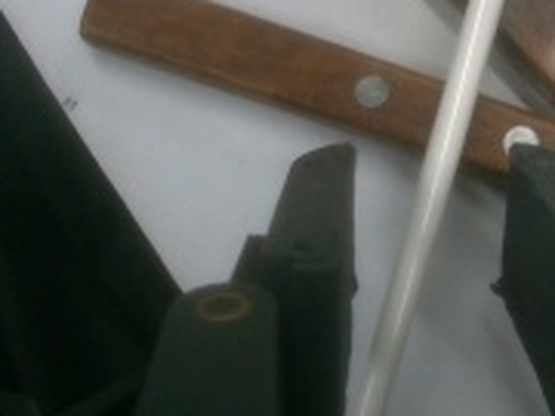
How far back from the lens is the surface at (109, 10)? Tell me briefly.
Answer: 13.4 centimeters or so.
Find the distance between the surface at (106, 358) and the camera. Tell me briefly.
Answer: That's 18.8 centimeters.
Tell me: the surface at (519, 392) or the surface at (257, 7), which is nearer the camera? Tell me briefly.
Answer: The surface at (519, 392) is closer.
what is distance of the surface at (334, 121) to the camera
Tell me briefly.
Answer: About 11.9 centimeters.
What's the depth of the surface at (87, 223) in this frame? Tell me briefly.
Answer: About 18.8 centimeters.
